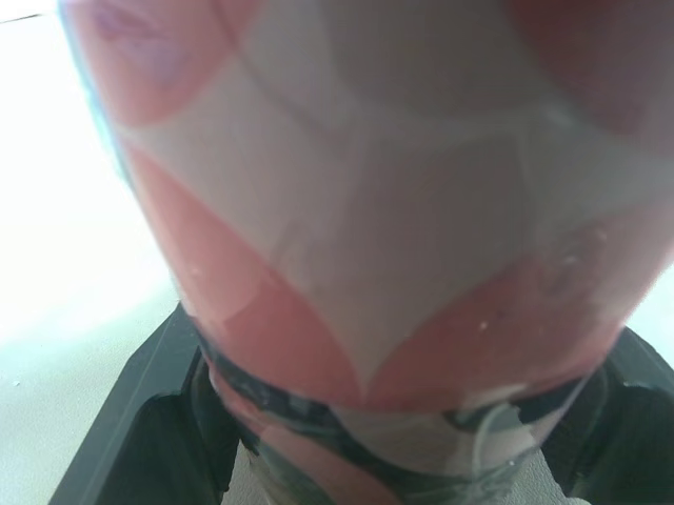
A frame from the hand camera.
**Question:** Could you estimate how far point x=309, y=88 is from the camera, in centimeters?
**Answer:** 4.3

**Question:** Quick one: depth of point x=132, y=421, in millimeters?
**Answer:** 56

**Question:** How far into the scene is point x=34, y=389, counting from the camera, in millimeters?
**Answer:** 97

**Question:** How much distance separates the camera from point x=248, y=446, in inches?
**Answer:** 2.6

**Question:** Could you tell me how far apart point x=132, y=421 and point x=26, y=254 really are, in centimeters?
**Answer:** 11.1

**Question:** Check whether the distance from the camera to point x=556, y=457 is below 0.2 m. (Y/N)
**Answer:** Y

